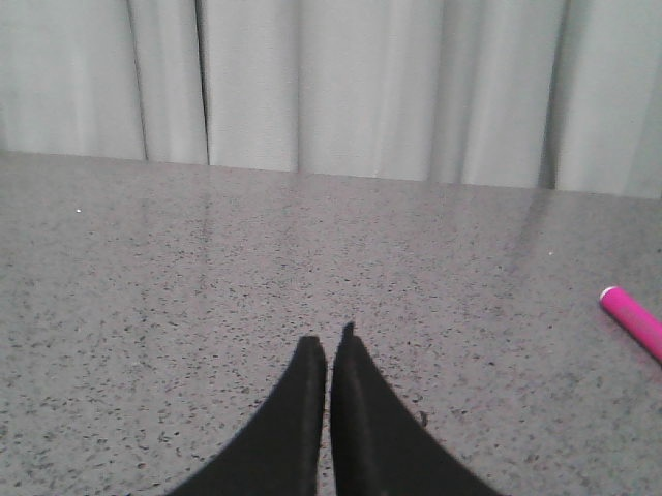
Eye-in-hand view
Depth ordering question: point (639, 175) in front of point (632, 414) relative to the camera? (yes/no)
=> no
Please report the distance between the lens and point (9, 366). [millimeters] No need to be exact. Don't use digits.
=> two hundred fifty-one millimetres
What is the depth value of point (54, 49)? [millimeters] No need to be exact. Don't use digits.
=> five hundred sixty-six millimetres
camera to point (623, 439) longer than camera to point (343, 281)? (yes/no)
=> no
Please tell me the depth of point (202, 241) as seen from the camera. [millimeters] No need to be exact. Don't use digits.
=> four hundred four millimetres
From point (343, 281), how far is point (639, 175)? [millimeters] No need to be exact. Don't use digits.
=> four hundred forty-eight millimetres
